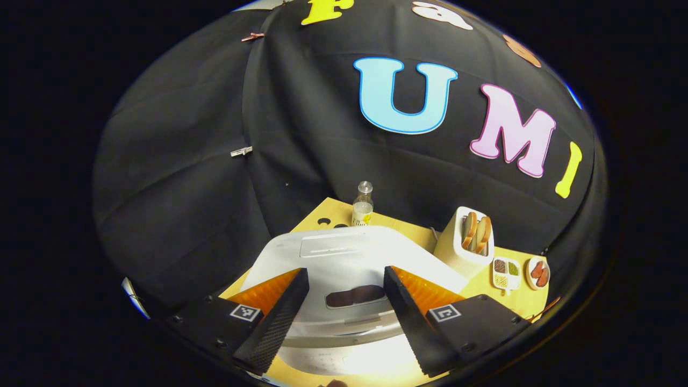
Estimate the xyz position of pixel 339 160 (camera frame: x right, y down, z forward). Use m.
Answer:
(-0.020, -0.154, 0.614)

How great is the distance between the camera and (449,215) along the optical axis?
559 millimetres

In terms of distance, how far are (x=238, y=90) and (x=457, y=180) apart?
941 millimetres

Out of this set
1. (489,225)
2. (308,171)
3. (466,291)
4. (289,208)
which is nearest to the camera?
(489,225)

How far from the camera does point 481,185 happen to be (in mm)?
447

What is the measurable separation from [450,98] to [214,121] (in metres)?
0.842

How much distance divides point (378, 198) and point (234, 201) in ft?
2.127

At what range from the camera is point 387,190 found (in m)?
0.612

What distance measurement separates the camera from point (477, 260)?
10.94 inches

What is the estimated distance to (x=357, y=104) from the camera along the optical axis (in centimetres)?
49.1

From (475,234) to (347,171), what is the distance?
486 millimetres

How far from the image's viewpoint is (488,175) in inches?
16.48

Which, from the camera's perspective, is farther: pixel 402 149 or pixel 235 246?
pixel 235 246

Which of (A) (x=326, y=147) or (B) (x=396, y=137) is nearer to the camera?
(B) (x=396, y=137)

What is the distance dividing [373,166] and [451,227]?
1.133 ft

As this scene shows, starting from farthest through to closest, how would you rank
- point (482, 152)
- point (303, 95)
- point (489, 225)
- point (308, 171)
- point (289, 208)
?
point (289, 208) > point (308, 171) > point (303, 95) > point (482, 152) > point (489, 225)

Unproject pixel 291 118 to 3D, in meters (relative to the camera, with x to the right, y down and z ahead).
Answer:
(-0.207, -0.345, 0.574)

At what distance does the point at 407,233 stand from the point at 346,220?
0.748ft

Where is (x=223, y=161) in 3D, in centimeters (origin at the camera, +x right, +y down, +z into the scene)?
(-51.5, -17.4, 58.2)

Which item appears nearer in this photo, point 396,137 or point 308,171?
point 396,137

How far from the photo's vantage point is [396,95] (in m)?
0.424

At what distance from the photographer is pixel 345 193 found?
67.7cm

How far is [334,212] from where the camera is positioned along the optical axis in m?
0.658
